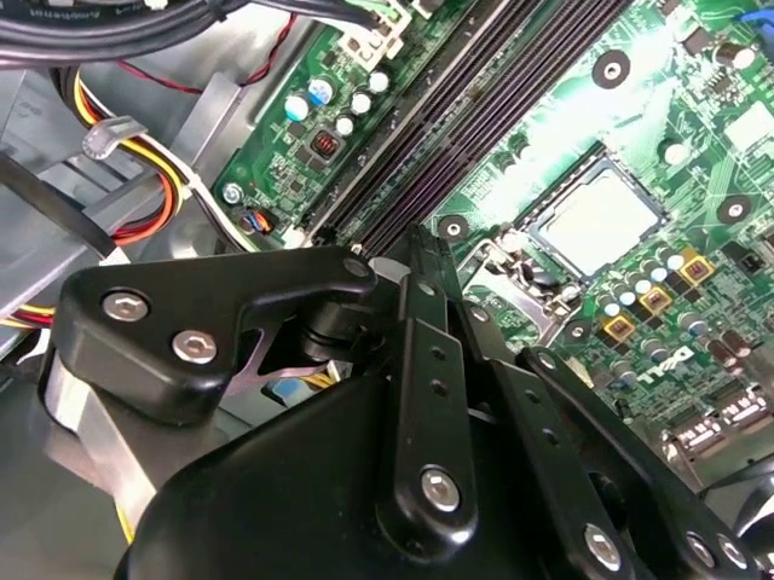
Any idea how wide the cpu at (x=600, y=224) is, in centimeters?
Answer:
Approximately 3.3 cm.
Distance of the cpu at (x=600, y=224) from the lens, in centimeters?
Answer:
The cpu at (x=600, y=224) sits about 17.9 cm away.
